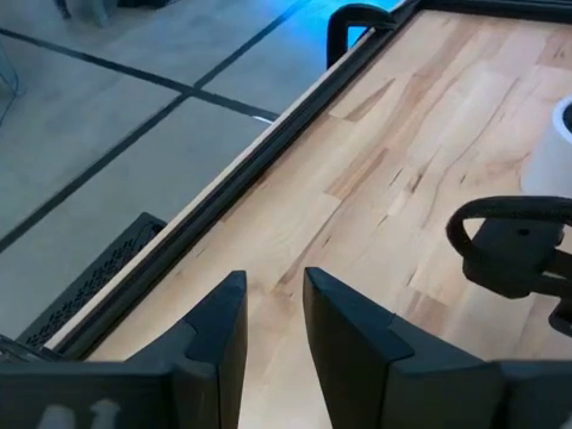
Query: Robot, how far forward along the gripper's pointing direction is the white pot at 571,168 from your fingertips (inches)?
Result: around 7.7 in
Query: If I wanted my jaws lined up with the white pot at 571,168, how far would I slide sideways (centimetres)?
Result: 24.9 cm right
